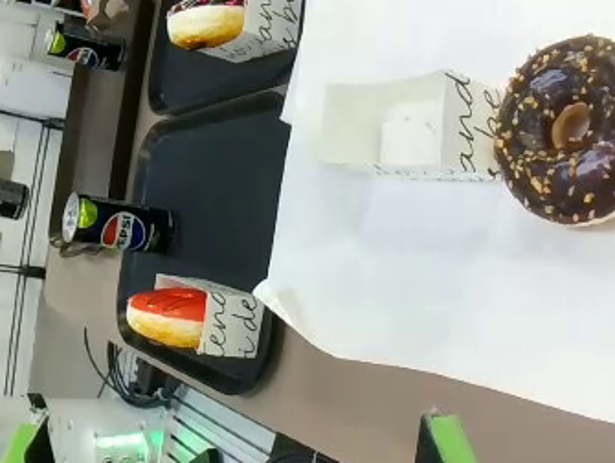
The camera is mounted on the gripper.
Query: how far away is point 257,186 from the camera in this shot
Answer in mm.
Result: It's about 564 millimetres away.
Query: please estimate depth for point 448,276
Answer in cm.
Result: That's 38.0 centimetres.
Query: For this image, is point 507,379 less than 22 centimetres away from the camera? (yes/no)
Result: no
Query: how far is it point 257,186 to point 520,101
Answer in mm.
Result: That's roughly 279 millimetres.
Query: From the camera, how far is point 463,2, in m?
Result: Around 0.386 metres.
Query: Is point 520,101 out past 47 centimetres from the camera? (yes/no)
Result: no
